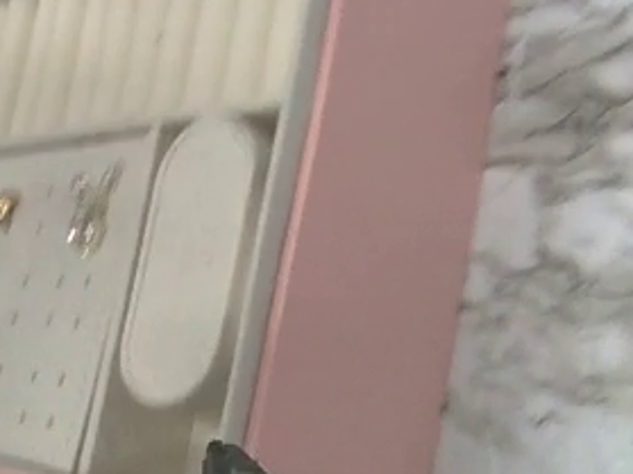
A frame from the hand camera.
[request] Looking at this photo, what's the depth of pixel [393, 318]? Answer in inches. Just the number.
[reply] 10.2
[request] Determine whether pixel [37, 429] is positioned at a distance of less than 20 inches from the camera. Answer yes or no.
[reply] yes
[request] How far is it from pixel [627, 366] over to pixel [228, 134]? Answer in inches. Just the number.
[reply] 4.4
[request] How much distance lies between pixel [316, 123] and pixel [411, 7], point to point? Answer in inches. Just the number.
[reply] 1.9
